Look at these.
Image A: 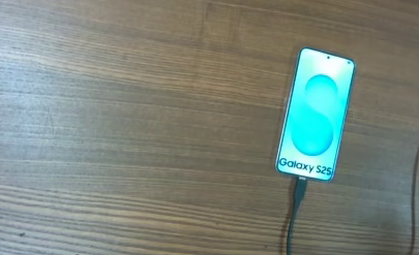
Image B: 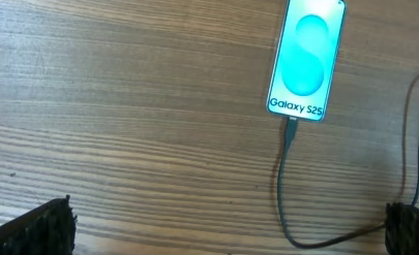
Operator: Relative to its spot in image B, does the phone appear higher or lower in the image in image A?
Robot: lower
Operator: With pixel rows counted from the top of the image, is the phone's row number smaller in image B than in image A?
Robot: yes
